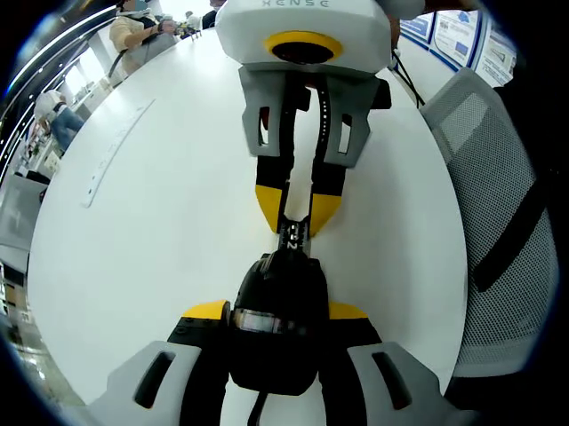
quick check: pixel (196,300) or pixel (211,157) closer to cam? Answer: Looking at pixel (196,300) and pixel (211,157), what sits nearer the lens is pixel (196,300).
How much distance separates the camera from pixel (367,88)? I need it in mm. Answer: The camera is separated from pixel (367,88) by 83 millimeters.
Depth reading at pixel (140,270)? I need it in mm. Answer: The range from the camera to pixel (140,270) is 165 millimeters.
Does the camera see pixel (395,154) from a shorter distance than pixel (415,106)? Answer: Yes
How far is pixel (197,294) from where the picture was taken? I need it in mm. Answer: Pixel (197,294) appears at a camera distance of 154 millimeters.
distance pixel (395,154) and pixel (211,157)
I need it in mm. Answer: The straight-line distance between pixel (395,154) and pixel (211,157) is 237 millimeters.
